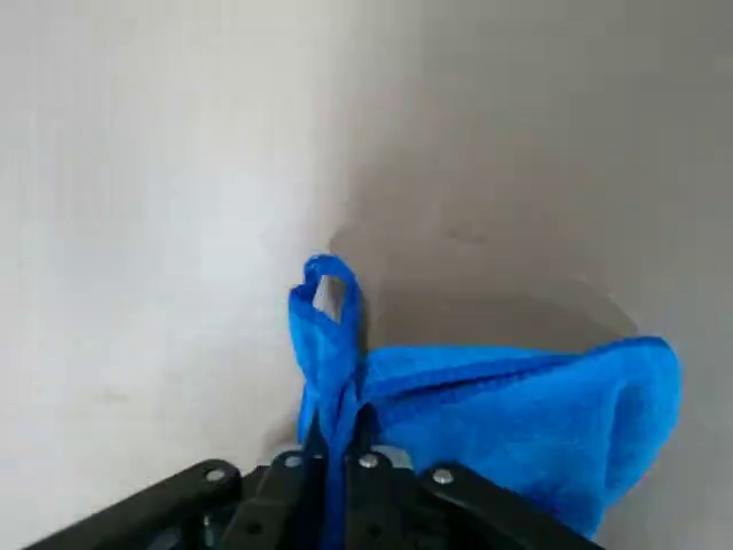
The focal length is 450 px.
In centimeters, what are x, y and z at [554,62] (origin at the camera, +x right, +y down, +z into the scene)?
(5.8, -6.8, 13.8)

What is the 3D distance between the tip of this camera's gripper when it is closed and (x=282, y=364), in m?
0.041

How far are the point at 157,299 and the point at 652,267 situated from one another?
18.6 cm

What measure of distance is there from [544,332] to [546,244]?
0.034m

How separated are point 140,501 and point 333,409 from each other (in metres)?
0.053

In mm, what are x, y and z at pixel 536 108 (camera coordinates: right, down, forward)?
(54, -56, 143)

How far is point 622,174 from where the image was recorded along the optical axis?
14.5cm

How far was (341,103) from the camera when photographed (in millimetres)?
150

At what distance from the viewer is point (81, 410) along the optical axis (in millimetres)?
200

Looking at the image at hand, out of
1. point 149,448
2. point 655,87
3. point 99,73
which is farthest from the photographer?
point 149,448

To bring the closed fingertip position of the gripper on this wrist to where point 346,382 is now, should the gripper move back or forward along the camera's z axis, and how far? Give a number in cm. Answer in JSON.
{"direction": "back", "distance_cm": 2.3}

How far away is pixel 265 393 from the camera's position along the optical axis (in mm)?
186

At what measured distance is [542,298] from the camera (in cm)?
16.1

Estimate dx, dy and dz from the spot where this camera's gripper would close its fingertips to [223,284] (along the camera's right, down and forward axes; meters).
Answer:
(-0.048, -0.049, 0.018)

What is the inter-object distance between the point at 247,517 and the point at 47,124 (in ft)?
0.547

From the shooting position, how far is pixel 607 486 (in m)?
0.162

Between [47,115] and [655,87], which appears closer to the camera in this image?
[655,87]

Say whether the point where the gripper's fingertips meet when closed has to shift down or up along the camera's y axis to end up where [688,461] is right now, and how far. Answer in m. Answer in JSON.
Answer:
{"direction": "down", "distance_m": 0.021}

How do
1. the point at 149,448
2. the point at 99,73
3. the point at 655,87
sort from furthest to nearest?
1. the point at 149,448
2. the point at 99,73
3. the point at 655,87

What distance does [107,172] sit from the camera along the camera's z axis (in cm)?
16.9

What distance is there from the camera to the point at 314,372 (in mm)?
139

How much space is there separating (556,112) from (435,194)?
0.150ft

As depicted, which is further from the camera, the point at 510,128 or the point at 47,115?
the point at 47,115

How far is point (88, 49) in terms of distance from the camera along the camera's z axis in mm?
157

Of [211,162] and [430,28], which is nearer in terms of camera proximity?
[430,28]

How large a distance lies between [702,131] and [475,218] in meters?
0.074

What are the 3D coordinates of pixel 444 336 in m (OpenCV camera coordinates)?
(0.029, 0.021, 0.171)
